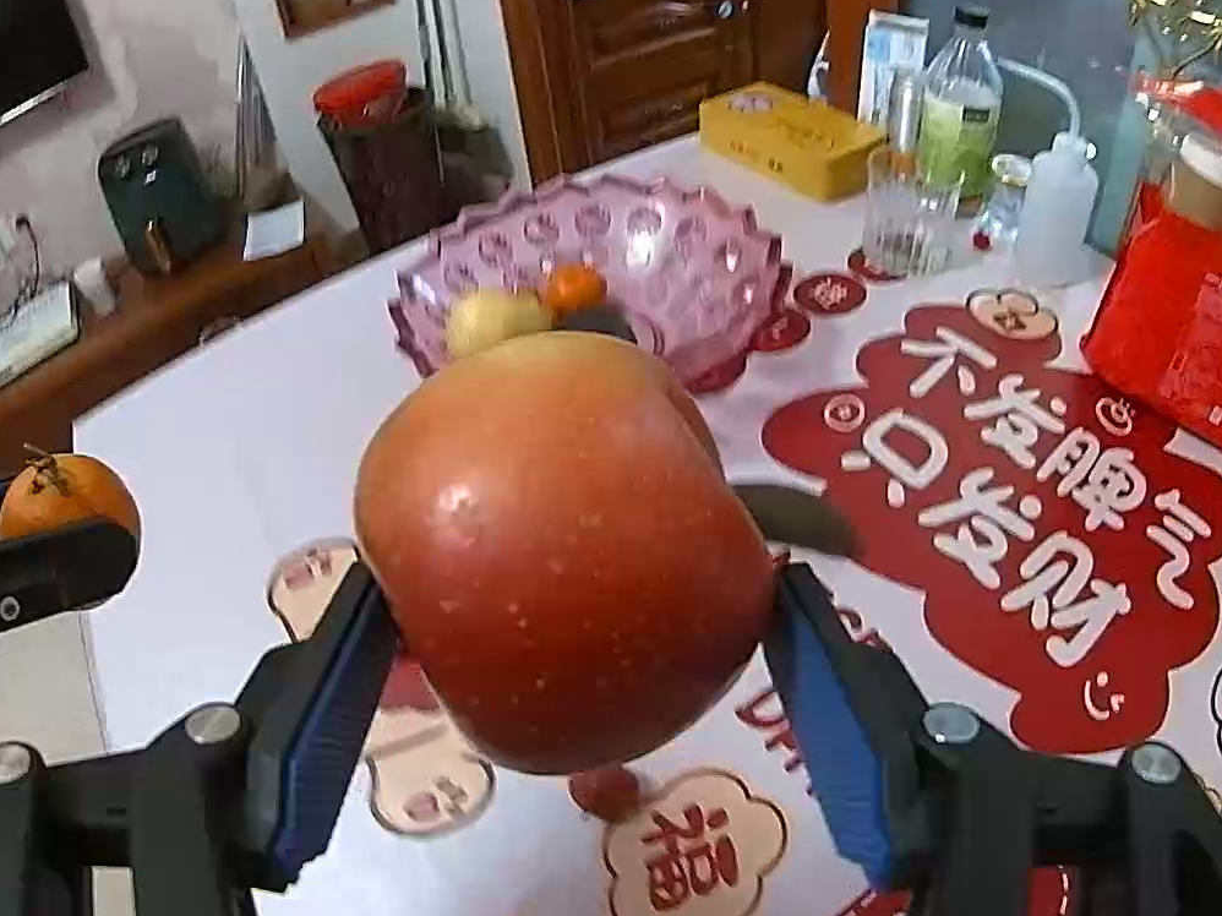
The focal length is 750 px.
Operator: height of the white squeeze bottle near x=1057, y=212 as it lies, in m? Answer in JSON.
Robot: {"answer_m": 0.119}
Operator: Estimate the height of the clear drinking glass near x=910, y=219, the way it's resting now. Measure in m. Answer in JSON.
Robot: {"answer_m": 0.064}
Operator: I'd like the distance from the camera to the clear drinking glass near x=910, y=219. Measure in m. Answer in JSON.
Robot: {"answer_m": 0.575}
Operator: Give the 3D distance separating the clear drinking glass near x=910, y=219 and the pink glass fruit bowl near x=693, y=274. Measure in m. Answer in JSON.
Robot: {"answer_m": 0.198}
